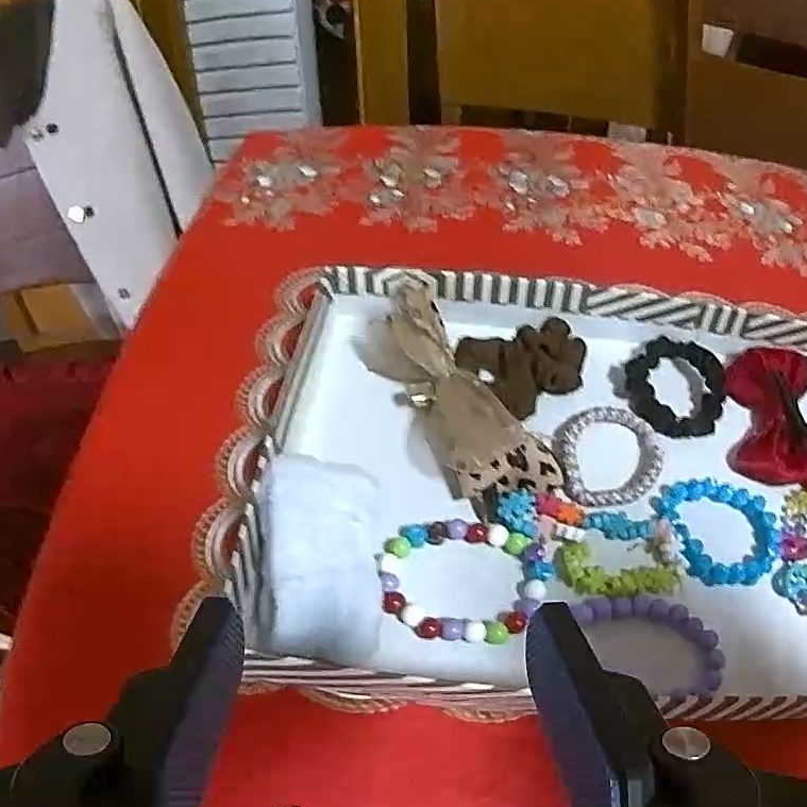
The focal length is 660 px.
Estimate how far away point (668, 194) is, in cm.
48.6
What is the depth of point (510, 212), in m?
0.462
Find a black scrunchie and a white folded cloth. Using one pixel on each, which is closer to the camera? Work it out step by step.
Black scrunchie: at (672, 389), depth ≈ 34.3 cm
White folded cloth: at (316, 559), depth ≈ 24.4 cm
Compare the depths: 24.4 < 34.3
Closer: white folded cloth
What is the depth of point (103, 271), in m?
0.784
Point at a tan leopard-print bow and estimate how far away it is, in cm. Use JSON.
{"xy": [465, 416], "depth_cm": 29.7}
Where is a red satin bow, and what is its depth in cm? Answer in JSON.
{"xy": [789, 426], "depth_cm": 30.6}
